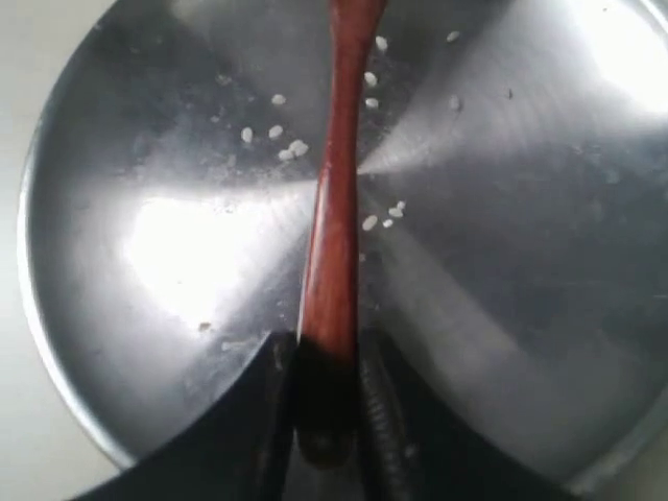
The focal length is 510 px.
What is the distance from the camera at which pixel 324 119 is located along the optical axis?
0.16 m

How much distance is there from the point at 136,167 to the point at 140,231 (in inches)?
0.83

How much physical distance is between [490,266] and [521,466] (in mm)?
78

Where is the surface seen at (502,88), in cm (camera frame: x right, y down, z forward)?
(5.1, -4.2, 15.5)

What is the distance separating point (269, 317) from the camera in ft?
0.47

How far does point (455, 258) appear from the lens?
0.14 m

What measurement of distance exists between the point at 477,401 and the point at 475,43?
0.344ft

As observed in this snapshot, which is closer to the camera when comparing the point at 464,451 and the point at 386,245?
the point at 464,451

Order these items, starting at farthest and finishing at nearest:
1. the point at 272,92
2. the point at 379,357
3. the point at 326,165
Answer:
the point at 272,92 → the point at 326,165 → the point at 379,357

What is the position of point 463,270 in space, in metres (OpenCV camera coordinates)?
(0.036, 0.011, 0.142)

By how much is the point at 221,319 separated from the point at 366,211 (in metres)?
0.05

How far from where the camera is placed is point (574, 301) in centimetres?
13.3

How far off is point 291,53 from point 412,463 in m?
0.14

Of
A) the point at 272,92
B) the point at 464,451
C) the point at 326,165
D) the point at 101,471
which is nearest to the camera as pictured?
the point at 464,451

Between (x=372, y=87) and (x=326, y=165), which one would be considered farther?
(x=372, y=87)

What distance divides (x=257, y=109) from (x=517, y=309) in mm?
97

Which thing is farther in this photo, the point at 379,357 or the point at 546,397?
the point at 546,397

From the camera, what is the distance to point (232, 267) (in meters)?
0.15

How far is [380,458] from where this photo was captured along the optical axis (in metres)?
0.08

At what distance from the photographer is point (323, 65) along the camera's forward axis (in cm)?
16.4

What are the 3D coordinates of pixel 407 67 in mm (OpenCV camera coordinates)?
(23, -50, 159)

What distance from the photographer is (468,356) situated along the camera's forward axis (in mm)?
133

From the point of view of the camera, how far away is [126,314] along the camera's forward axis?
0.15 metres
